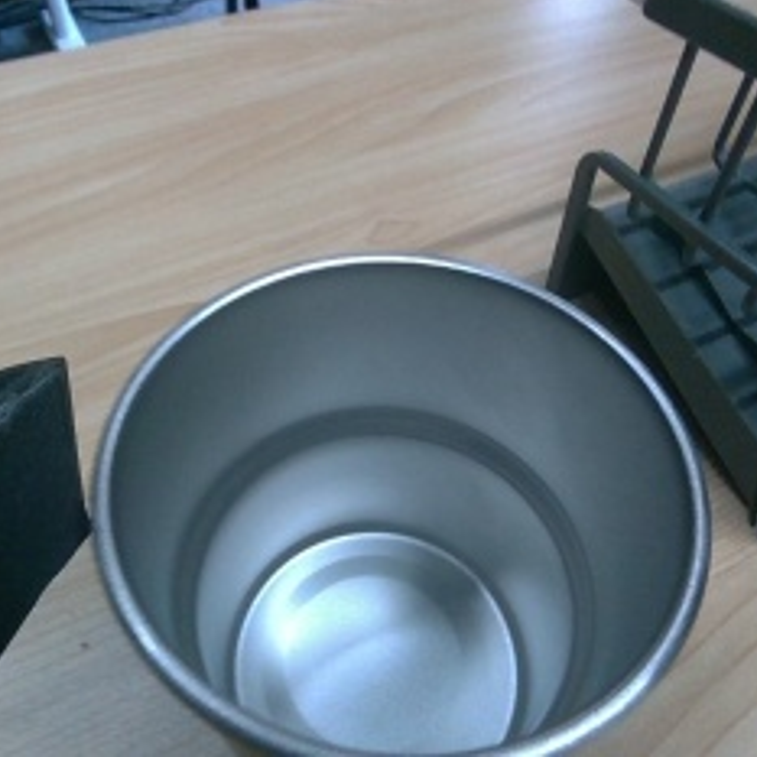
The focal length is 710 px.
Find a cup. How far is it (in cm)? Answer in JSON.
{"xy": [401, 521], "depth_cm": 15.1}
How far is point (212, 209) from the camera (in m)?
0.261
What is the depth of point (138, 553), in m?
0.086
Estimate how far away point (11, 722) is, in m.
0.148
